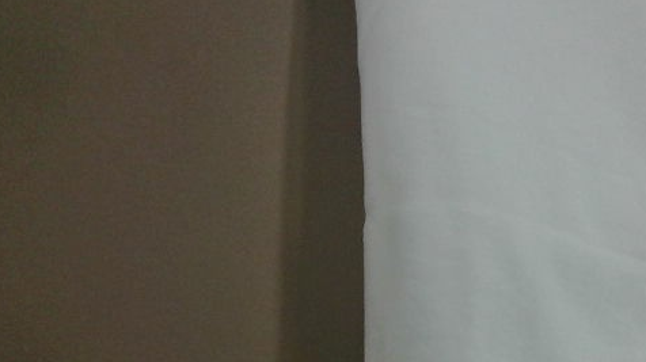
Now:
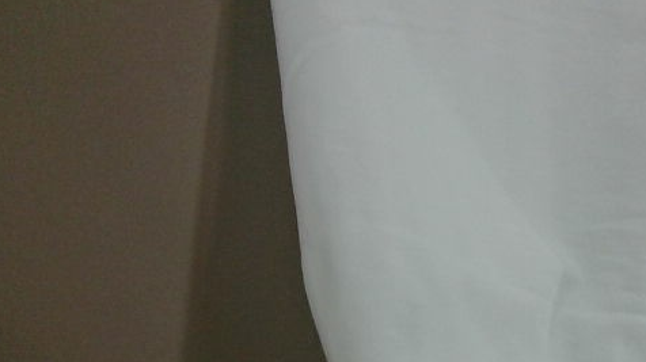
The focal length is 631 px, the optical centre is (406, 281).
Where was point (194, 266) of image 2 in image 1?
[281, 223]
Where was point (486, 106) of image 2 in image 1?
[596, 46]
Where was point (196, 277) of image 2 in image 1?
[283, 235]
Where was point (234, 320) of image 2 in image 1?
[326, 285]
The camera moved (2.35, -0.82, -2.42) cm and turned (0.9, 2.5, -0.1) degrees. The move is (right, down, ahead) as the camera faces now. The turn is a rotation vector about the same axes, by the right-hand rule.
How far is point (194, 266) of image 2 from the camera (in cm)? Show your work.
Match in image 1: (281, 223)
Lens distortion: small
Without the rotation = (281, 223) rotated by (-0.9, -2.5, 0.1) degrees = (252, 232)
Disparity in x = 252 − 194 = 58 px
Pixels from centre = 252 − 406 = -154 px
Depth = (focal length × move right − pixels from centre × move ahead) ÷ disparity = (631 × 2.35 − (-154) × (-2.42)) ÷ 58 = (1482.85 − 372.68) ÷ 58 = 1110.17 ÷ 58 = 19.1 cm
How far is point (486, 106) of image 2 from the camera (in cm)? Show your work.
Match in image 1: (596, 46)
Lens distortion: small
Without the rotation = (596, 46) rotated by (-0.9, -2.5, 0.1) degrees = (566, 60)
Disparity in x = 566 − 486 = 80 px
Pixels from centre = 566 − 406 = 160 px
Depth = (focal length × move right − pixels from centre × move ahead) ÷ disparity = (631 × 2.35 − 160 × (-2.42)) ÷ 80 = (1482.85 − (-387.2)) ÷ 80 = 1870.05 ÷ 80 = 23.4 cm
